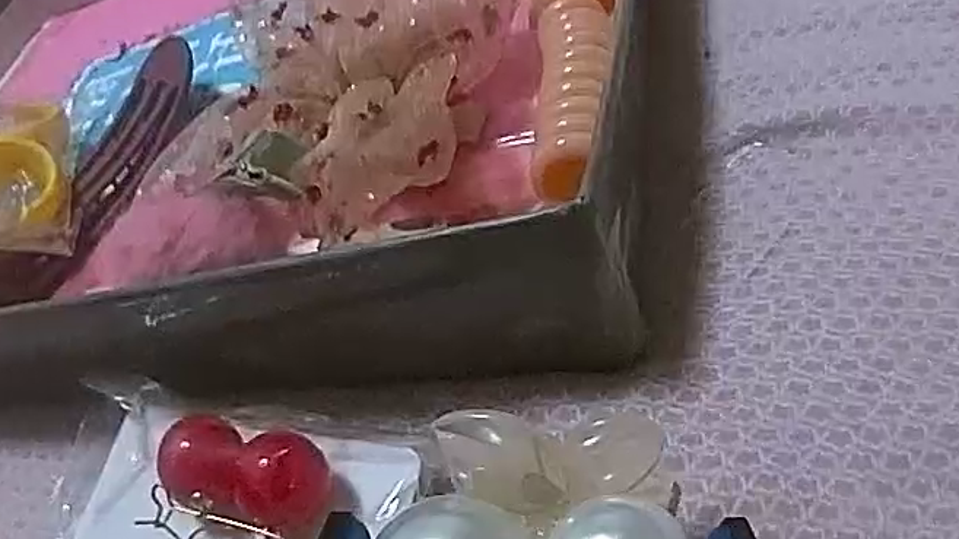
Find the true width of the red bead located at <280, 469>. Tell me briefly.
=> Maybe 1.7 centimetres.
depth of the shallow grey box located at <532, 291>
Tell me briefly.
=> I'd say 14.4 centimetres.
